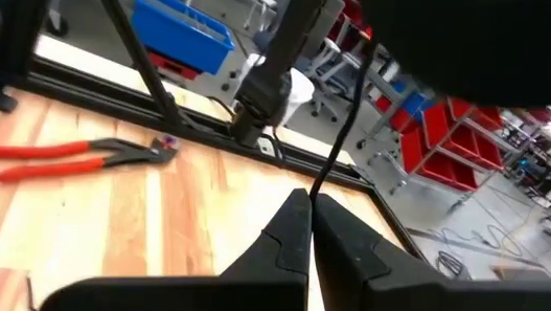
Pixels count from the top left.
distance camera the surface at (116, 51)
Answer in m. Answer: Roughly 2.231 meters
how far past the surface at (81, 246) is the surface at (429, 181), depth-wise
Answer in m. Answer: Roughly 2.959 meters
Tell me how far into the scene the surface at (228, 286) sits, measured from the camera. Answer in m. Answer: Roughly 0.035 meters
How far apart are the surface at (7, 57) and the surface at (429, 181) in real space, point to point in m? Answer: Roughly 3.432 meters
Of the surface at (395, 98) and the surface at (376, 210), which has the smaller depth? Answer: The surface at (376, 210)
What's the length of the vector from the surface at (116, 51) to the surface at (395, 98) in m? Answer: Roughly 2.661 meters
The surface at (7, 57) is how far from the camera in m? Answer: Roughly 0.422 meters
